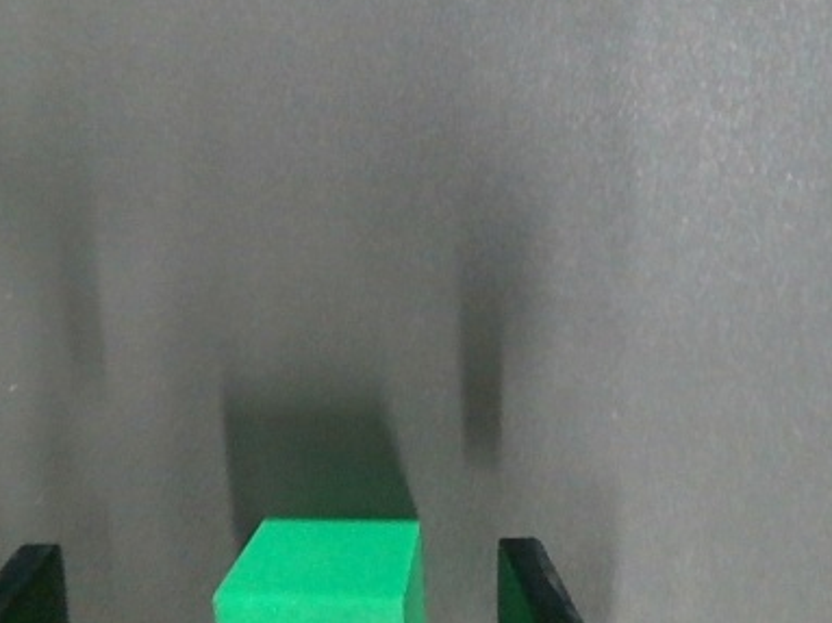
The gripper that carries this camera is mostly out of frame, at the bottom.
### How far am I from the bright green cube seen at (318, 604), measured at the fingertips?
2.2 centimeters

